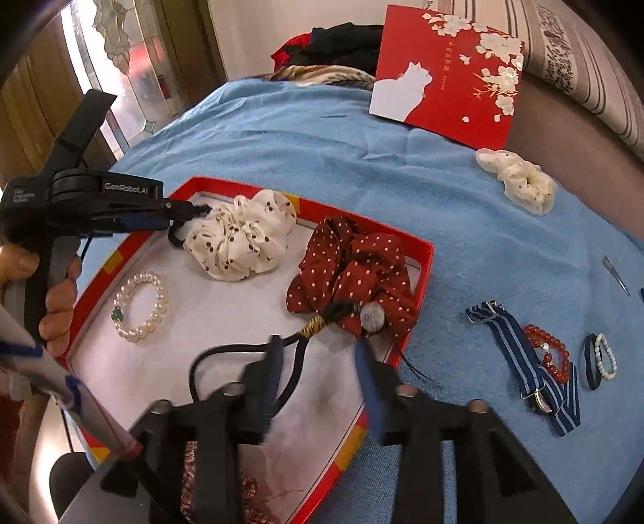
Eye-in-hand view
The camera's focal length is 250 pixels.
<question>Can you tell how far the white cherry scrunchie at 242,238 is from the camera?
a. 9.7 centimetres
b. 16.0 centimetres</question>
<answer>b</answer>
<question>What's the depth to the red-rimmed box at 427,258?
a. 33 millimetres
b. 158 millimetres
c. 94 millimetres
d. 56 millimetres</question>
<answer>b</answer>
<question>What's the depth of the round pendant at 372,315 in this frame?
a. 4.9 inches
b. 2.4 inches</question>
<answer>a</answer>
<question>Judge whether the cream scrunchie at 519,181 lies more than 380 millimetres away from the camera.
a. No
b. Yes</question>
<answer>a</answer>
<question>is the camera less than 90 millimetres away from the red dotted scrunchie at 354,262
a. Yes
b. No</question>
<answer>b</answer>
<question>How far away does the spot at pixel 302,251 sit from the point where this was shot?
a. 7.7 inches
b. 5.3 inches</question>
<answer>a</answer>
